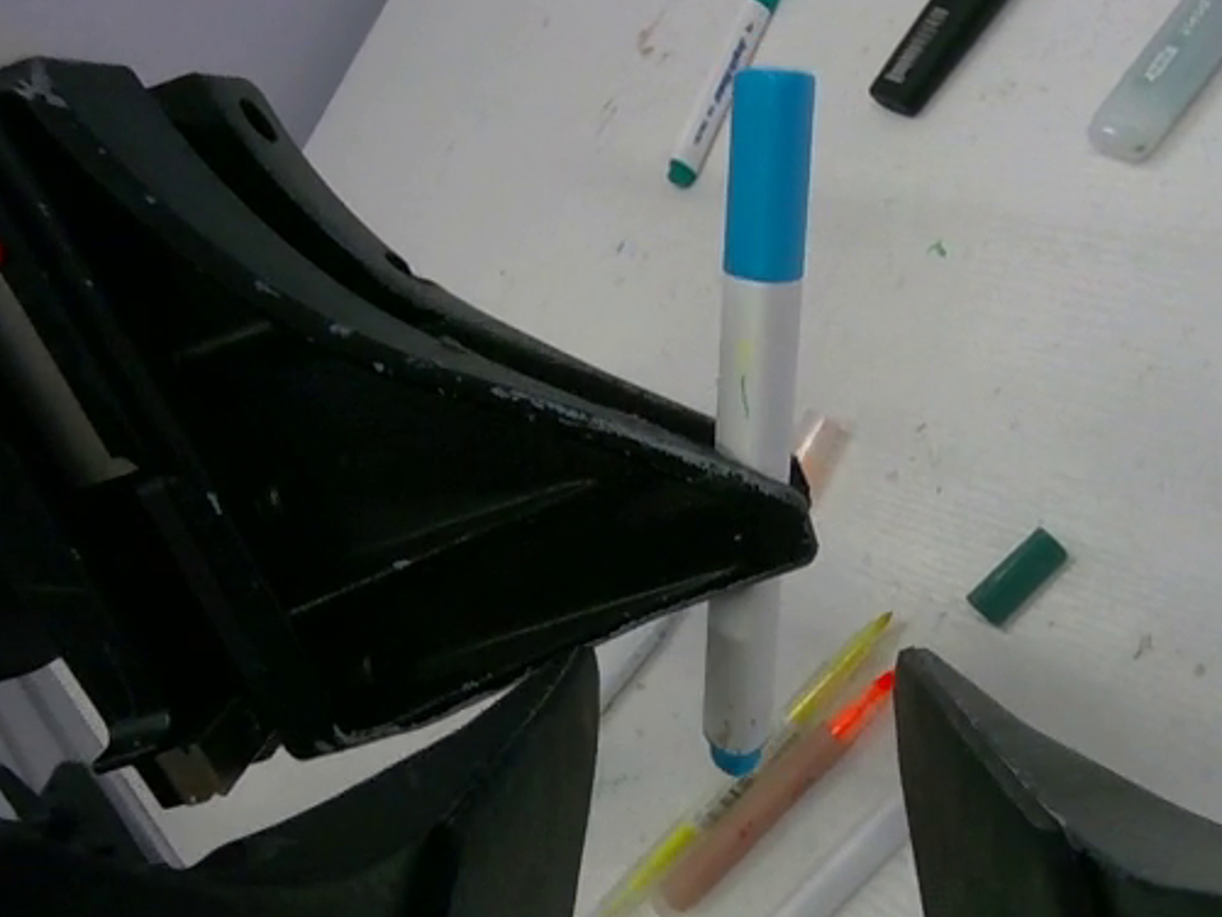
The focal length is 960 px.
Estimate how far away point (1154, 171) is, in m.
0.304
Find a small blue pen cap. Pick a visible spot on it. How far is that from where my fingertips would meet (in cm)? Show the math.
Where the fingertips would meet: at (744, 625), depth ≈ 14.9 cm
Small blue pen cap: at (764, 225), depth ≈ 14.0 cm
Forward = object depth − fingertip depth = 14.0 − 14.9 = -0.9 cm
Right of the fingertips ≈ 0.3 cm
Down from the fingertips ≈ -5.9 cm
Total distance = √(forward² + right² + down²) = √((-0.9)² + 0.3² + (-5.9)²) = 6.0 cm
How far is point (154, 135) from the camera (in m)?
0.125
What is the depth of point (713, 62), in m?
0.445
